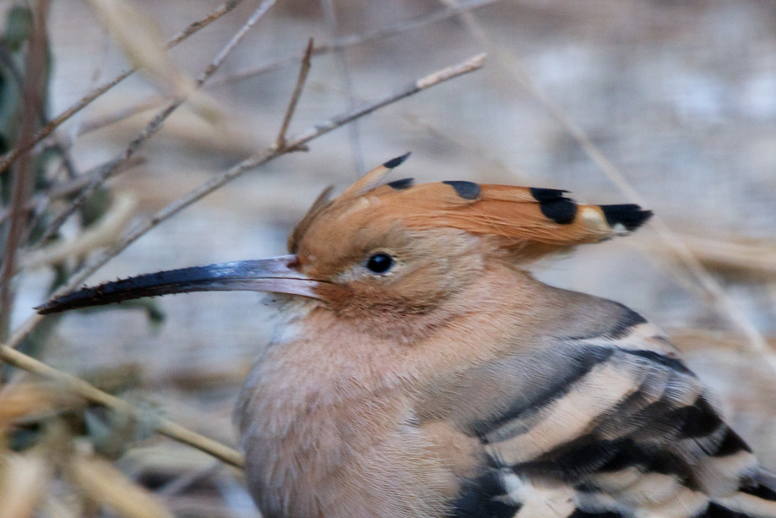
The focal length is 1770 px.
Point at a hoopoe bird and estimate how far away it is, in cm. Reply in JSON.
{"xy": [535, 472], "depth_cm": 34.8}
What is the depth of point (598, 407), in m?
0.35
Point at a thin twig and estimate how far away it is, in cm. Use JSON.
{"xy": [256, 163], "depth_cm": 34.1}
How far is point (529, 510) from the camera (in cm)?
34.6
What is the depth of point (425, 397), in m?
0.36
